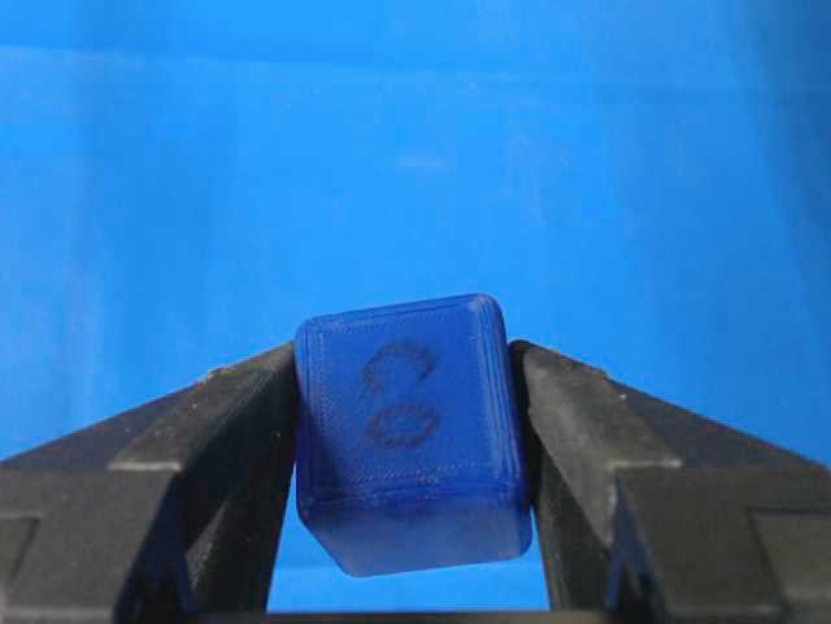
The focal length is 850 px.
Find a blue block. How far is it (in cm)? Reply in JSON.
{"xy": [410, 462], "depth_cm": 12.9}
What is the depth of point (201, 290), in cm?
41.4
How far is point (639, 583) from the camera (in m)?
0.082
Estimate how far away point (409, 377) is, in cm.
13.5
